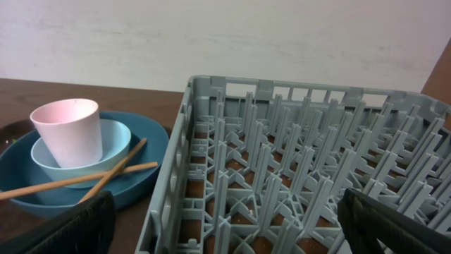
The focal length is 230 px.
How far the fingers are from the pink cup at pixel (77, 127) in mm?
263 millimeters
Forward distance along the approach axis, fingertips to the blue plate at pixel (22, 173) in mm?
161 millimeters
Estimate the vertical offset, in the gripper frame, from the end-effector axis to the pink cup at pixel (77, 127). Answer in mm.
Down 48 millimeters
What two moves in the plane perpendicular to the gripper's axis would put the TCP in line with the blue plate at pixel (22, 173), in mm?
Left 254 millimeters; down 102 millimeters
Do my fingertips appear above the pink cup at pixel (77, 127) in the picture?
No
